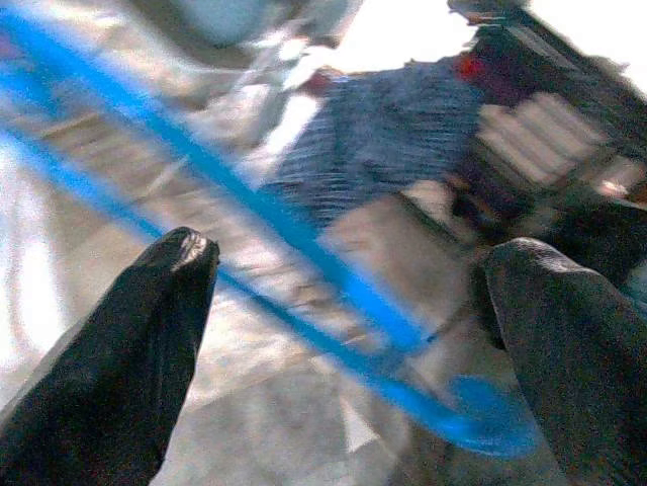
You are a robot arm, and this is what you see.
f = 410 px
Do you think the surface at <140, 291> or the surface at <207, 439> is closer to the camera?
The surface at <140, 291>
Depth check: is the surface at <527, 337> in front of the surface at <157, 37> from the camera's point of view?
Yes
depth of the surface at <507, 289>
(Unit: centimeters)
9.1cm
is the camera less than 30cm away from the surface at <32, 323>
No
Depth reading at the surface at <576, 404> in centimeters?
6.8cm
